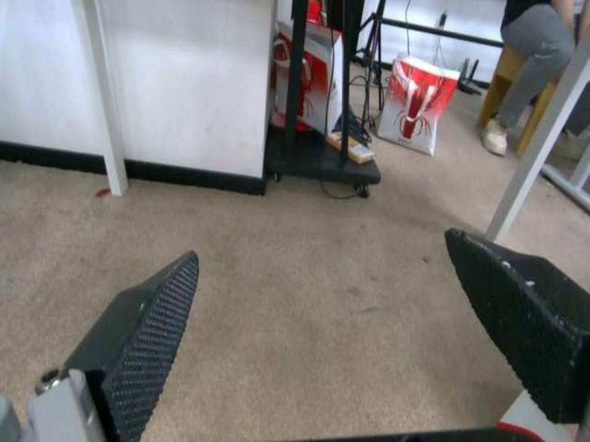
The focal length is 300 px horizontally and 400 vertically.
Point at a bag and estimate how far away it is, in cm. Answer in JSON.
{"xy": [421, 89], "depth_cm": 136.4}
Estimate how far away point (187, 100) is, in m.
0.85
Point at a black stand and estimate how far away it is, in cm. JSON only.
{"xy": [294, 154], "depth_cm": 105.9}
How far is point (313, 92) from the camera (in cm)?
105.8
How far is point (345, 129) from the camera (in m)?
1.03
